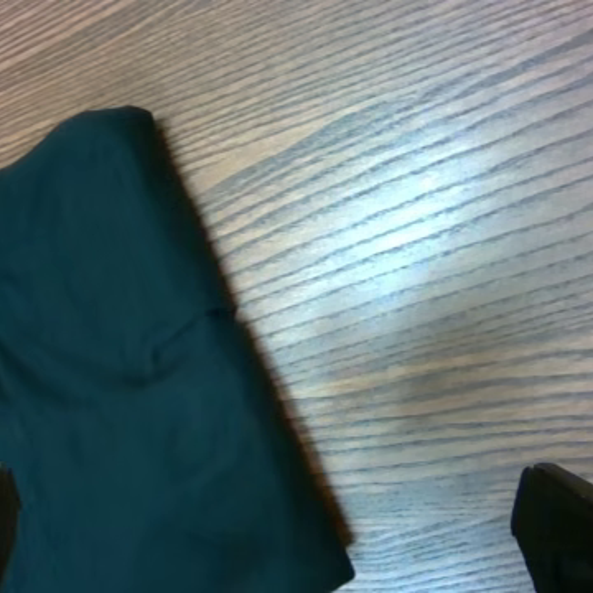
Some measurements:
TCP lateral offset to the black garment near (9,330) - Left 14.4 cm.
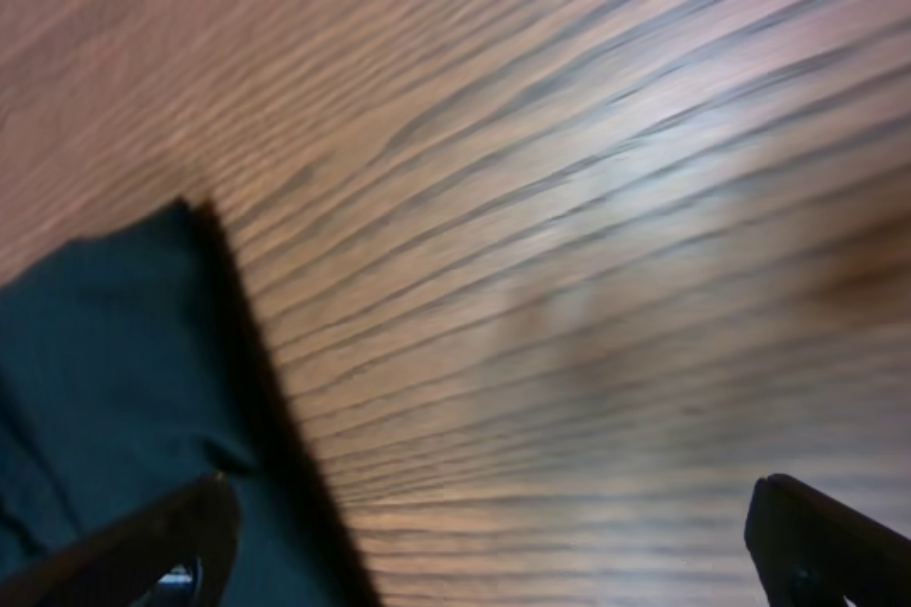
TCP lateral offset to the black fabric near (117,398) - Left 15.3 cm.
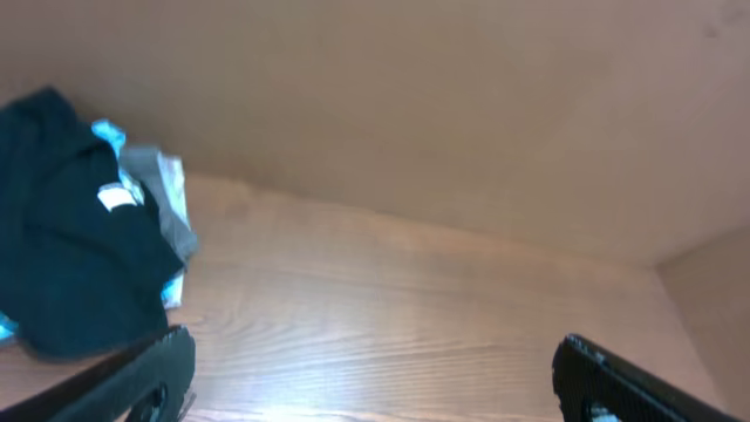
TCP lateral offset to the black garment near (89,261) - Left 31.7 cm.
